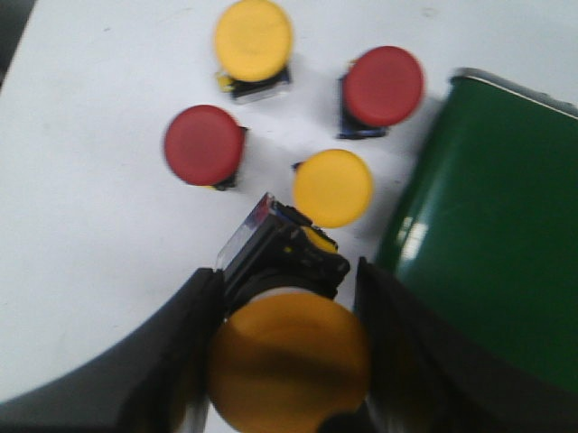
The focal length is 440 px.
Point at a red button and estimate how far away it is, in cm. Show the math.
Pixel: (384, 81)
Endpoints: (354, 116), (413, 57)
Apparent size = √((413 - 354)² + (116 - 57)²) = 83 px
Physical size ≈ 3.9 cm
Depth = focal length × physical size / apparent size = 440 × 3.9 / 83 = 20.7 cm
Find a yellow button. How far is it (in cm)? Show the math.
Pixel: (254, 40)
Endpoints: (214, 41), (291, 41)
Apparent size = 291 - 214 = 77 px
Physical size ≈ 3.6 cm
Depth = focal length × physical size / apparent size = 440 × 3.6 / 77 = 20.6 cm
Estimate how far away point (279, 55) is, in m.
0.210
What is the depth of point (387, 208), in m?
0.285
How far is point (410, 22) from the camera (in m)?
0.283
